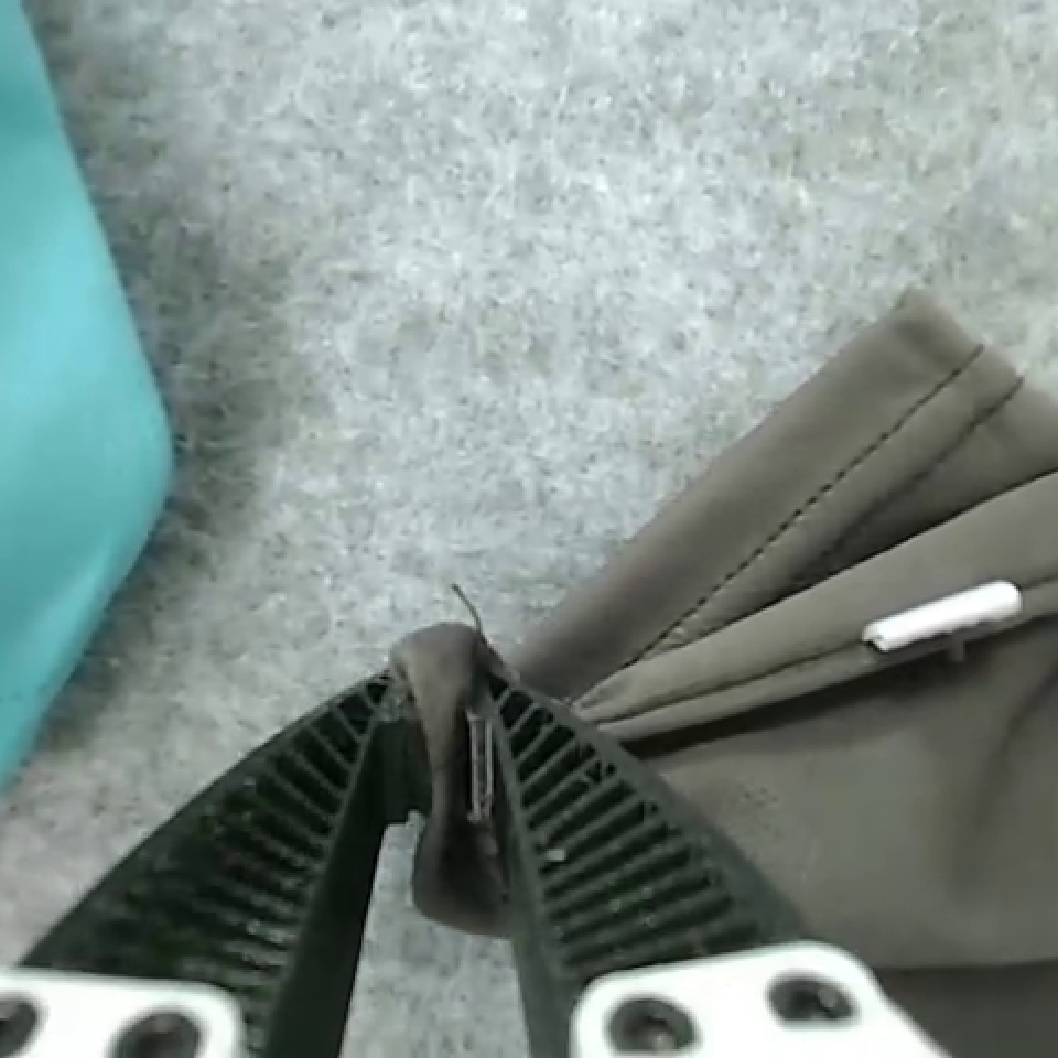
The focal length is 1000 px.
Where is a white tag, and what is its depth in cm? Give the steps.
Location: (995, 600)
Opposite edges: (863, 638), (1022, 594)
Size in the image = √((1022 - 863)² + (638 - 594)²) = 165 px
Physical size ≈ 2.0 cm
Distance = focal length · physical size / size in the image = 1000 · 2.0 / 165 = 12.1 cm
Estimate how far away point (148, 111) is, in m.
0.140
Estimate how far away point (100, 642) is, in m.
0.133
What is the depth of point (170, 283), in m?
0.138
